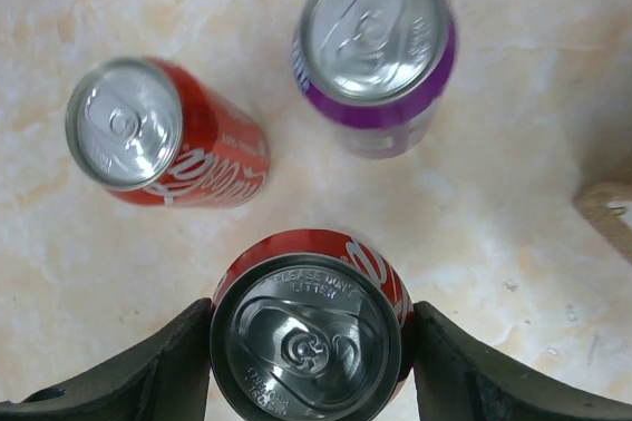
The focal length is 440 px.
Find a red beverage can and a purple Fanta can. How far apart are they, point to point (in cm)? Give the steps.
Red beverage can: pixel (152, 134), depth ≈ 17.6 cm
Purple Fanta can: pixel (375, 49), depth ≈ 15.8 cm
Difference across the image ≈ 9.2 cm
Depth difference = 17.6 − 15.8 = 1.8 cm
Total distance = √(difference across the image² + depth difference²) = √(9.2² + 1.8²) = 9.4 cm
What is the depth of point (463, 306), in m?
0.269
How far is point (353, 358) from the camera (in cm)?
12.0
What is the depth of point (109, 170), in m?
0.182
